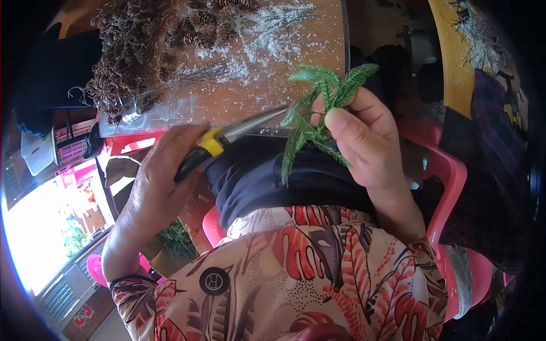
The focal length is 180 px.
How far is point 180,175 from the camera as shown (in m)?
0.156

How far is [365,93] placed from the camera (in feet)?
0.389

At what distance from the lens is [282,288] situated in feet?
0.542

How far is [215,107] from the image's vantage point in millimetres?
266

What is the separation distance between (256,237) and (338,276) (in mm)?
113

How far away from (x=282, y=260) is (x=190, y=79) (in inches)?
12.69

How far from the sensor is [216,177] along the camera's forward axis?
1.391ft

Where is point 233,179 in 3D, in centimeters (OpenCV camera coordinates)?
(-8.4, 1.0, 39.5)

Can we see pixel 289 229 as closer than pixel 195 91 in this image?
Yes

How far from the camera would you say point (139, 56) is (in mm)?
233

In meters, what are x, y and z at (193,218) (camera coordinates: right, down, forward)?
(-0.229, 0.128, 0.475)

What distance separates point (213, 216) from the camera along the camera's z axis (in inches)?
16.77

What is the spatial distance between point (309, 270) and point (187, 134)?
19.3 cm

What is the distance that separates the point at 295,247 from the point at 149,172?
183 mm

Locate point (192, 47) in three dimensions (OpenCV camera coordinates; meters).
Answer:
(-0.142, -0.234, 0.233)

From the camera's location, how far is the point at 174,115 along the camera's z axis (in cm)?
29.0

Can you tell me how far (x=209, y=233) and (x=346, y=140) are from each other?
1.337ft

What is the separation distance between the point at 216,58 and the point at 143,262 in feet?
3.246

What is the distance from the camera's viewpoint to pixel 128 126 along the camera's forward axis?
33.6cm
